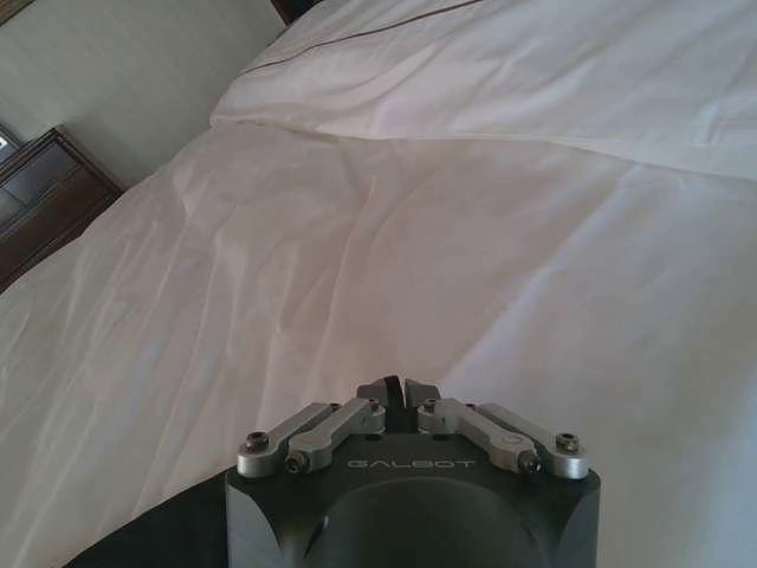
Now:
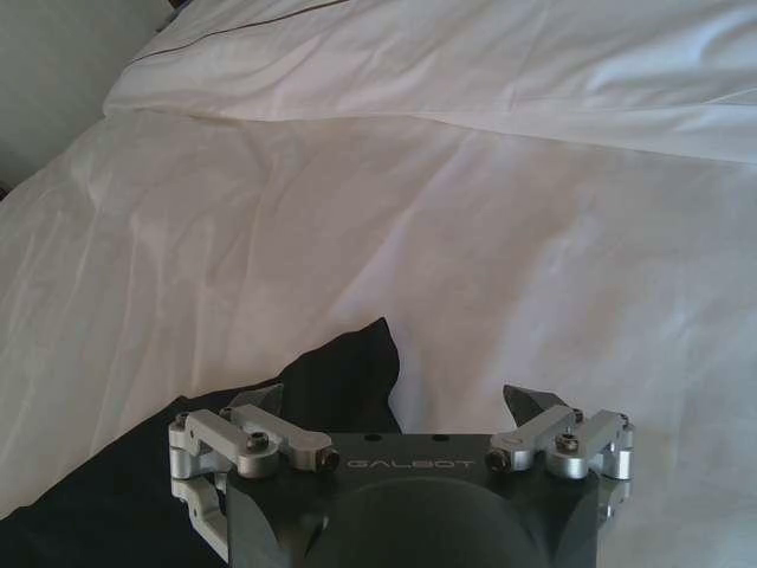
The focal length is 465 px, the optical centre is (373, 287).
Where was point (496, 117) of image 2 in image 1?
[678, 149]
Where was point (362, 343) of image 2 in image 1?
hidden
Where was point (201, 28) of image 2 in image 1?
[308, 40]
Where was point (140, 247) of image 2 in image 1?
[220, 270]
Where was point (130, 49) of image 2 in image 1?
[244, 64]
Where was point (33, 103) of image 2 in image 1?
[156, 113]
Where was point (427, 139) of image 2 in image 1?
[568, 171]
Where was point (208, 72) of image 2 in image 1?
[310, 85]
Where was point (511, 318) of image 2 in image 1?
[719, 469]
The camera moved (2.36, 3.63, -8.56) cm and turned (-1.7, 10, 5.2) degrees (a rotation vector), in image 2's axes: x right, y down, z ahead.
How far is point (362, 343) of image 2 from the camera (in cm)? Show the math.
Match in image 1: hidden, so can't triangulate
Depth: about 32.9 cm
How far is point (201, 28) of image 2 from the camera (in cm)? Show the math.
Match in image 1: (308, 40)
Lens distortion: small
Without the rotation = (308, 40) rotated by (1.7, -10, -5.2) degrees = (196, 21)
Parallax in y = 21 - 28 = -7 px, too small to triangulate
Depth: about 92.2 cm
